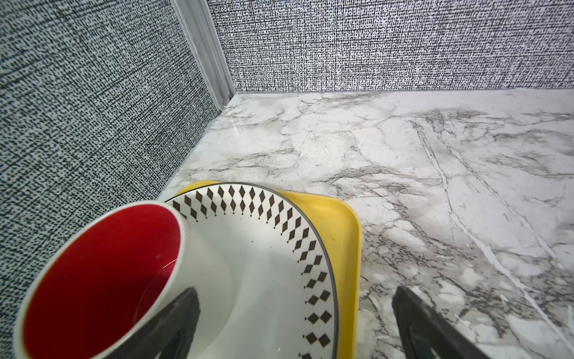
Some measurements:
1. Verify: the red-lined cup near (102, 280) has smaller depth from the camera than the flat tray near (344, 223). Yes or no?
yes
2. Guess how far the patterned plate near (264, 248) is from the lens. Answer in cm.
roughly 18.4 centimetres
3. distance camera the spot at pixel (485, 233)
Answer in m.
roughly 0.183 metres
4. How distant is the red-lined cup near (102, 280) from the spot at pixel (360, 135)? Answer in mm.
roughly 294 millimetres
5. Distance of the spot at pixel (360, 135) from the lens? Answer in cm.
roughly 28.4 centimetres
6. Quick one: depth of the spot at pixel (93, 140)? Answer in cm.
roughly 24.0 centimetres
